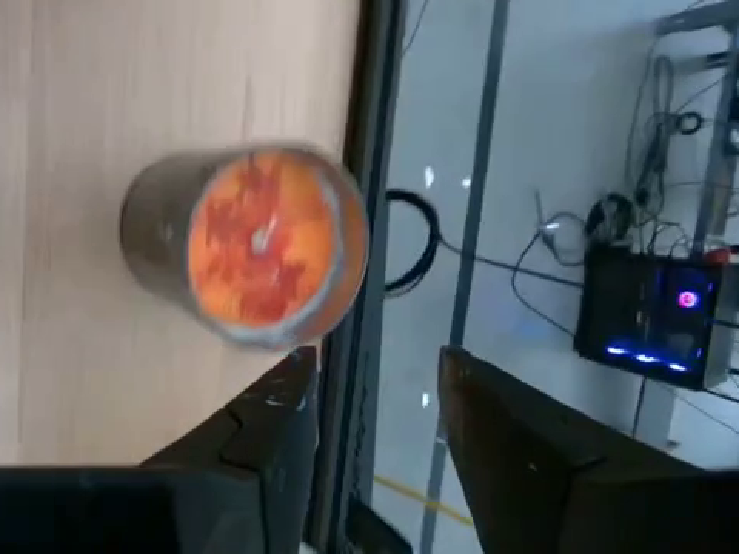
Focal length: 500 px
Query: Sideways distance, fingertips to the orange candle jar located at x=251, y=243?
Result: Around 3.9 centimetres left.
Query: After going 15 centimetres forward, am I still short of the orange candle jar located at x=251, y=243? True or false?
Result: false
